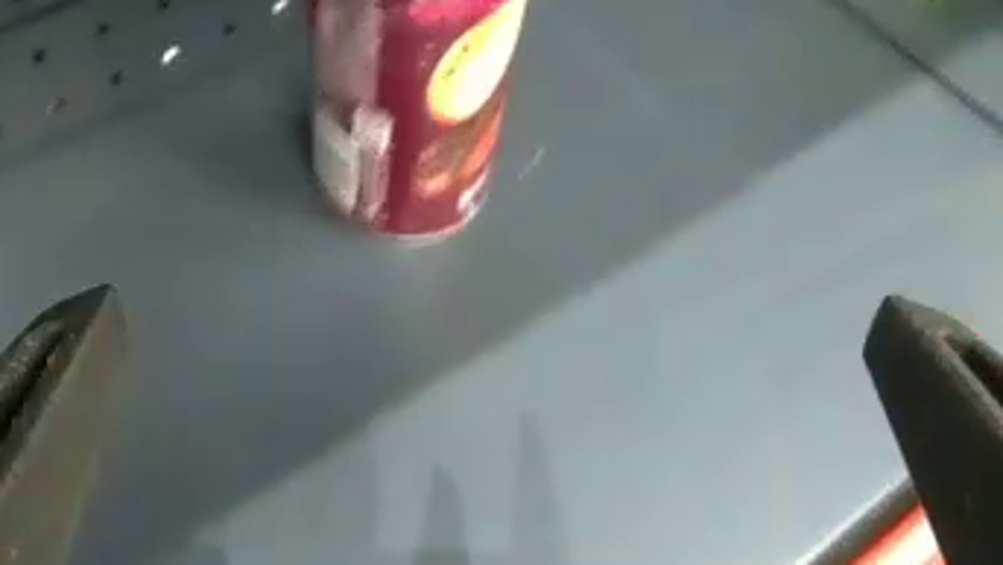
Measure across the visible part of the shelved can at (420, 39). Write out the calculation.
Physical span: about 5.8 cm
Edge pixels: (314, 39), (516, 39)
Apparent span = 516 - 314 = 202 px
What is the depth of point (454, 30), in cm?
25.5
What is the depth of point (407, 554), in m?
0.280
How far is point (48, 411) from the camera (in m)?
0.099
